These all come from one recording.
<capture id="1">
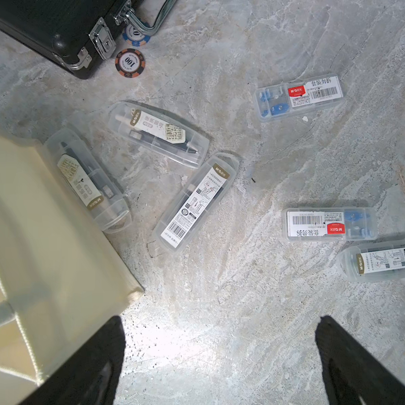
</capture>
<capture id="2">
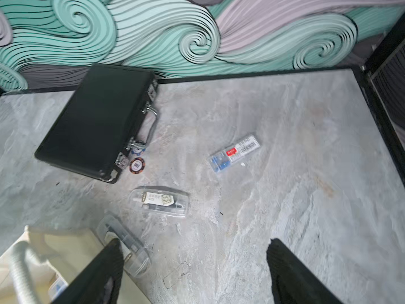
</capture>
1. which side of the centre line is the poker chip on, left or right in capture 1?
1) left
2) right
1)
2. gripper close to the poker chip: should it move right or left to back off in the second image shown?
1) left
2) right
2)
